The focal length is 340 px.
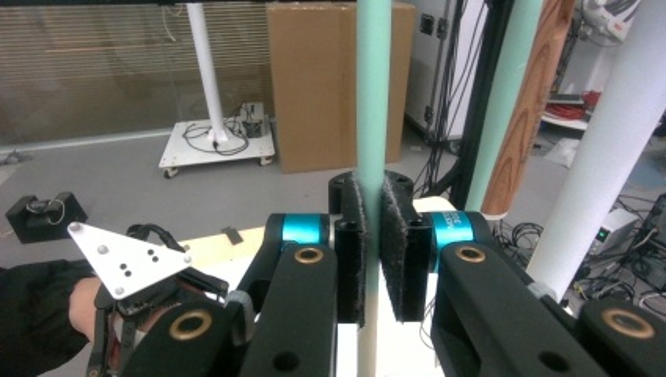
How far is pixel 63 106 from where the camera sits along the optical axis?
2.25 meters

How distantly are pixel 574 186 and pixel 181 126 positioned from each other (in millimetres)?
2605

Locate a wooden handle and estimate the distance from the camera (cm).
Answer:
(541, 87), 14.5 cm

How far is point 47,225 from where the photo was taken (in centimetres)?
151.5

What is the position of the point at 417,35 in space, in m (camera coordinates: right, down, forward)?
(0.527, -0.960, 2.143)

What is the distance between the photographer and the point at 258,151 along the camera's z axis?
6.878ft

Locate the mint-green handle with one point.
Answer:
(373,118)

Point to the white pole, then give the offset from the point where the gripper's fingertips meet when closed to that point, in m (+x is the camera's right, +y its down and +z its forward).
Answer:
(621,148), offset (0.094, -0.021, 0.008)

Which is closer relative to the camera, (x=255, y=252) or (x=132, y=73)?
(x=255, y=252)

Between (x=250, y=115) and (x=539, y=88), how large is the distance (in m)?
2.27

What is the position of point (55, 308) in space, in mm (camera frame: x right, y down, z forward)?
(-270, 118, 330)

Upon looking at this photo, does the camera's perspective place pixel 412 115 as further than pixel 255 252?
Yes

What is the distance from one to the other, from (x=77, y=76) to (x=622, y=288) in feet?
10.11

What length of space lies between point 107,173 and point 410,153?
6.204 ft

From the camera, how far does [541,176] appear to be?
2023 millimetres

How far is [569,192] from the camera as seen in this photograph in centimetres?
14.0

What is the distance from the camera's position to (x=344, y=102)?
187.1 centimetres

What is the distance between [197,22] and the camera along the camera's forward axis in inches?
70.89

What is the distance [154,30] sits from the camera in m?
2.16

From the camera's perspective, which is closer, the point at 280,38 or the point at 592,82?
the point at 280,38
